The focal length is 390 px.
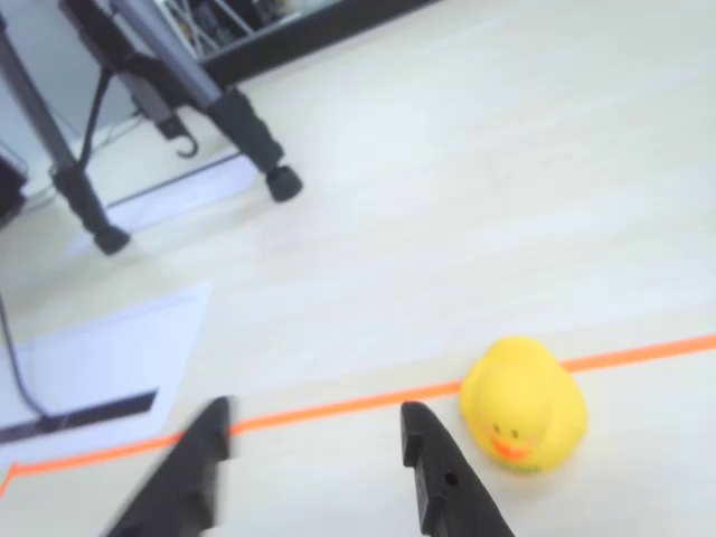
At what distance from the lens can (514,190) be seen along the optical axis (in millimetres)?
303

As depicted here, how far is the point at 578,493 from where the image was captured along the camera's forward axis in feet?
0.522

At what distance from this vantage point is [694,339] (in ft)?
0.606

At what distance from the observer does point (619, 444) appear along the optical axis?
167 millimetres

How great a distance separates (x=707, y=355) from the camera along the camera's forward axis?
17.7 cm

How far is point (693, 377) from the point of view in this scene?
6.84 inches

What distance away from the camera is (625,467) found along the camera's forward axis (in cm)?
15.9

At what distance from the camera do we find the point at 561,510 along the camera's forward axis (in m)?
0.157
